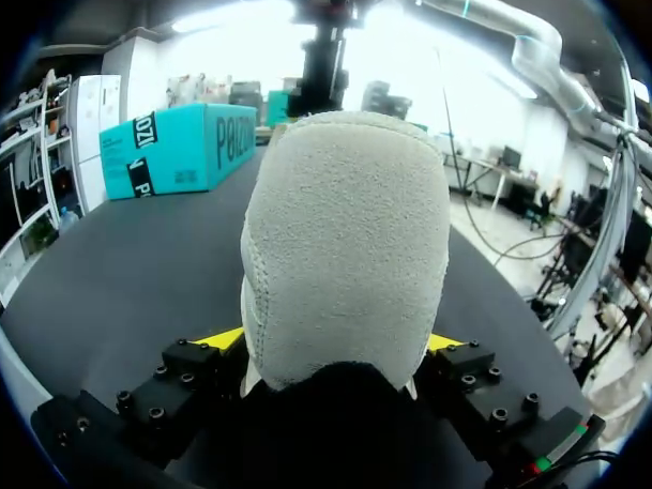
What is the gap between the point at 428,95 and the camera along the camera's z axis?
2469 millimetres

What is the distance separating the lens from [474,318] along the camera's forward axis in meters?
0.156

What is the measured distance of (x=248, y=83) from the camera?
6.822ft

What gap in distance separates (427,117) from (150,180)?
3.363 m

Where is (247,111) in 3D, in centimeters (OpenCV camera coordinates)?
(-21.3, -36.0, 51.2)

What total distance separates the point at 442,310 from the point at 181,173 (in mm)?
423

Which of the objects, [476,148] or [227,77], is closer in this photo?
[227,77]

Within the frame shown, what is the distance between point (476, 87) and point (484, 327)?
4174 millimetres

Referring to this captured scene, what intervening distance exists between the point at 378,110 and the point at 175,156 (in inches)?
104.13

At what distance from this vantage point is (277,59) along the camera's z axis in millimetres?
2220

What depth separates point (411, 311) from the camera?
2.37 inches

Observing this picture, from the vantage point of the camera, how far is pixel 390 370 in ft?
0.211

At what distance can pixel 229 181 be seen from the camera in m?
0.410

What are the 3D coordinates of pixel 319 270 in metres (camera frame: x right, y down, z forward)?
(-0.002, 0.007, 0.059)

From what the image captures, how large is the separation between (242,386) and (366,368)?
56 millimetres

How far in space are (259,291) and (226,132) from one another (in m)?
0.446

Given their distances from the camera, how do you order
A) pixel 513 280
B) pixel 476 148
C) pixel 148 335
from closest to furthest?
pixel 148 335 < pixel 513 280 < pixel 476 148

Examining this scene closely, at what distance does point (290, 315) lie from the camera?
0.203 feet

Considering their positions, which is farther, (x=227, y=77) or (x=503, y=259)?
(x=227, y=77)

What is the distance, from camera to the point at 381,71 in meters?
2.313

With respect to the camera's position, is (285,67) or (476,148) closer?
(285,67)

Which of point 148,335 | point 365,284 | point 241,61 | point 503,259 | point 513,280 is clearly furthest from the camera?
point 241,61

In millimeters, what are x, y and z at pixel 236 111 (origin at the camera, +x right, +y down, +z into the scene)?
(-206, -303, 422)
